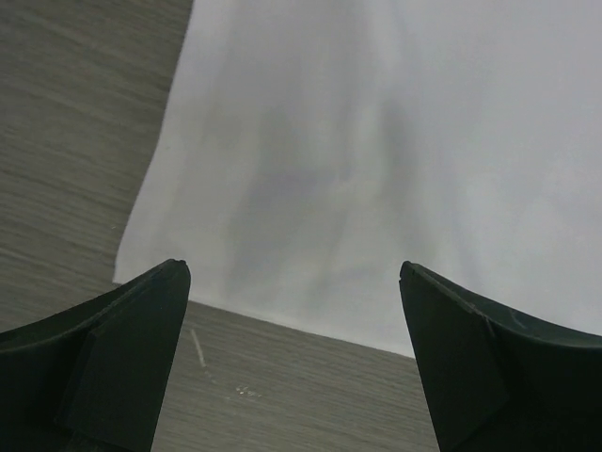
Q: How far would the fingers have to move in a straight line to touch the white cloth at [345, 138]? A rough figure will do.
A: 8 cm.
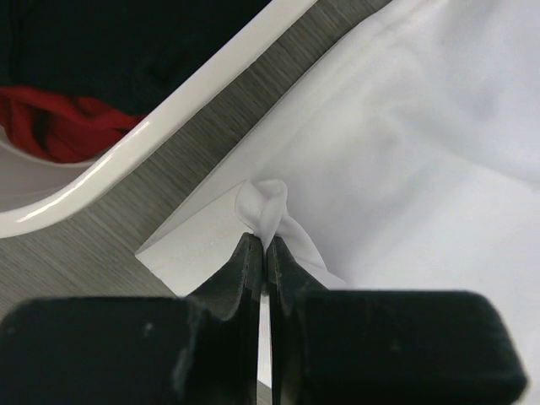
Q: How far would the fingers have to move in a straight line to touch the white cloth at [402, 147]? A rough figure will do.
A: 11 cm.
